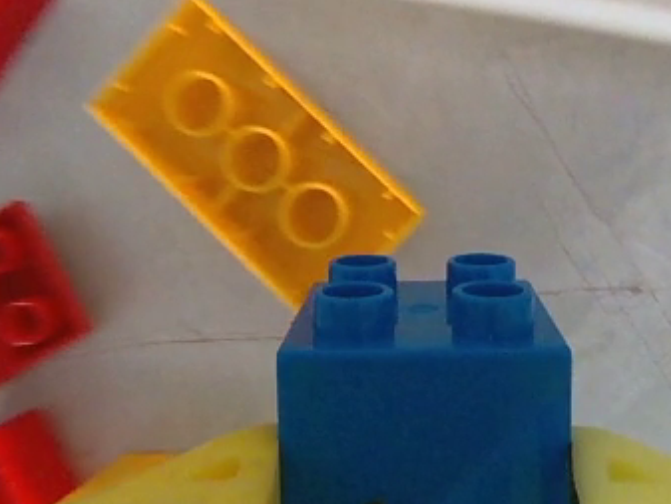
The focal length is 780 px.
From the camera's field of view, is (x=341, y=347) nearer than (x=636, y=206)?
Yes

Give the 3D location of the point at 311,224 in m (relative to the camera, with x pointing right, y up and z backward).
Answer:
(-0.004, 0.006, -0.155)

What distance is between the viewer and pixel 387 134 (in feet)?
0.561

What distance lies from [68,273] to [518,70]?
0.112 meters

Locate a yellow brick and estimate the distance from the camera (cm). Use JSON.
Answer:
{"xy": [257, 166], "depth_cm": 15.7}

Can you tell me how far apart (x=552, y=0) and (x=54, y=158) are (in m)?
0.118

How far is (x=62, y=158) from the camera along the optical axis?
185mm

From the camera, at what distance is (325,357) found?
8.3cm

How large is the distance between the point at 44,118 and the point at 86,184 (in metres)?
0.018

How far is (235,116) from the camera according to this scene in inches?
6.13

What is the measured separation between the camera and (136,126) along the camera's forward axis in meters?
0.159

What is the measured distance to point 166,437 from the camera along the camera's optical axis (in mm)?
186

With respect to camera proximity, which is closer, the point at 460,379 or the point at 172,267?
the point at 460,379

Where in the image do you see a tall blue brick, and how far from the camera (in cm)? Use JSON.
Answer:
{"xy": [425, 457], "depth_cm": 8.3}

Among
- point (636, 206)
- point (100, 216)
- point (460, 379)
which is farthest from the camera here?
point (100, 216)

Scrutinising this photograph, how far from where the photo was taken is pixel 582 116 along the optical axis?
6.43 inches

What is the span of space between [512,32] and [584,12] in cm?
3.3

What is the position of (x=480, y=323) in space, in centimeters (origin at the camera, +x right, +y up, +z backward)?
(1.6, -0.8, -8.4)

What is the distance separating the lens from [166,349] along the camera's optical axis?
0.605 ft
